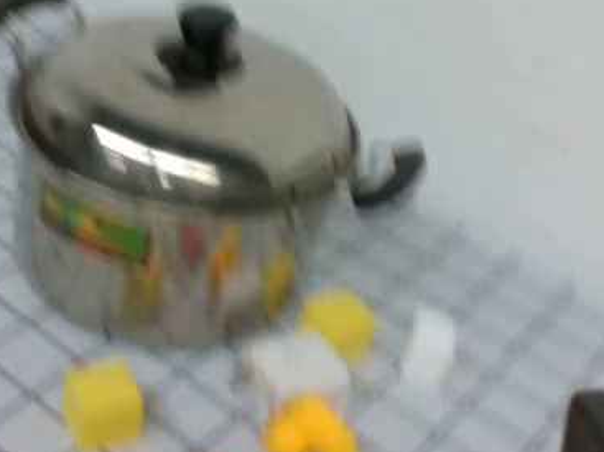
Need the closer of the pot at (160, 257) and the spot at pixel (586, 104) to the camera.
The pot at (160, 257), by the look of it.
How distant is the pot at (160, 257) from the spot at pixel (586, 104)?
About 35.6 centimetres.
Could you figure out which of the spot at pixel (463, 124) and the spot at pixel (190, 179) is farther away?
Probably the spot at pixel (463, 124).
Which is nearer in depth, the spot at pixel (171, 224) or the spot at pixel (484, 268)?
The spot at pixel (171, 224) sits closer.
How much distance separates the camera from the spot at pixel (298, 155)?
58.7 centimetres.
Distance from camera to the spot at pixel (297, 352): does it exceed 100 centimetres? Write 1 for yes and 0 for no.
0
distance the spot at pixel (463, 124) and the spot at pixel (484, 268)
approx 12.1 centimetres
